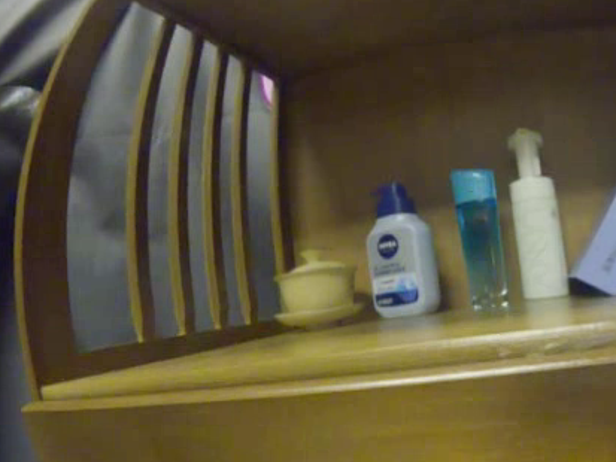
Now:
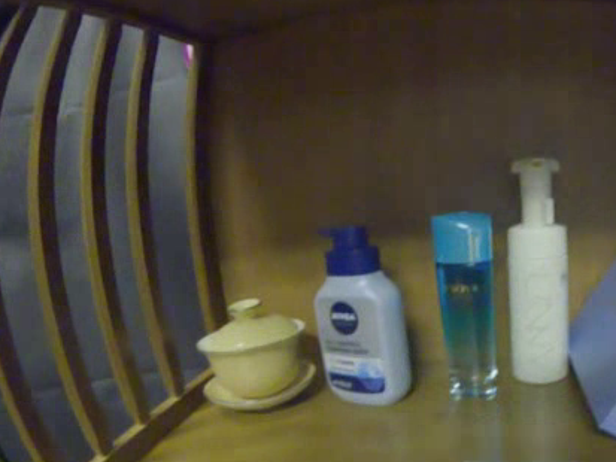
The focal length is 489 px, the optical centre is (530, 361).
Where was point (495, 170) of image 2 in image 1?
[500, 151]
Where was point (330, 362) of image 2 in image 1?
[376, 288]
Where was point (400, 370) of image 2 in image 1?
[430, 284]
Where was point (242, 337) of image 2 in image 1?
[307, 267]
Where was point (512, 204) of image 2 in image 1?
[511, 169]
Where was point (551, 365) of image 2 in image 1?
[553, 283]
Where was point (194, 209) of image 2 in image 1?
[274, 194]
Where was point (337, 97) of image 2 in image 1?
[382, 113]
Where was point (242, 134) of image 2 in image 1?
[311, 143]
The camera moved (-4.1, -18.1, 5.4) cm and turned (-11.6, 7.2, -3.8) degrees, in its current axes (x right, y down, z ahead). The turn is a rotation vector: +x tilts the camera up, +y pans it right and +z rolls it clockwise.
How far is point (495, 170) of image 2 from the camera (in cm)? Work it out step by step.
Match in image 1: (500, 151)
Lens distortion: too large to triangulate
Depth ≈ 37.3 cm
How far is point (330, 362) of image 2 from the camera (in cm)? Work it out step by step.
Match in image 1: (376, 288)
Lens distortion: too large to triangulate
Depth ≈ 34.3 cm
